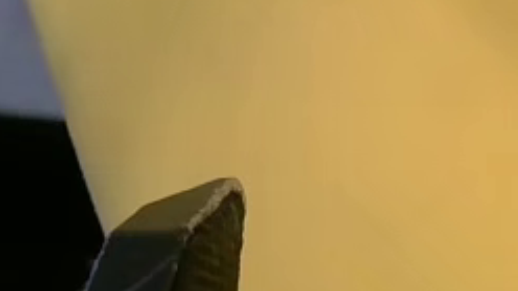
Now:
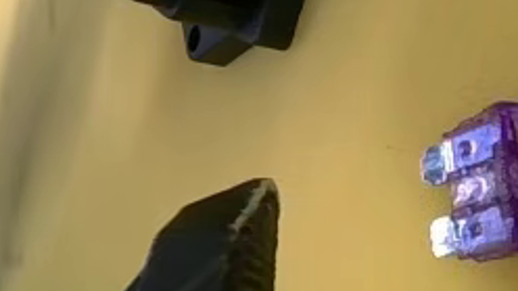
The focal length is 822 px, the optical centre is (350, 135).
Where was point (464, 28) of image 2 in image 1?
out of view
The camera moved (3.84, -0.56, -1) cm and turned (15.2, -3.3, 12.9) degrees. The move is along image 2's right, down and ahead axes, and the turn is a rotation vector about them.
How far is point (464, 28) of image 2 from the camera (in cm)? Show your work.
Same point in image 1: out of view, so can't triangulate
Depth: about 11.3 cm
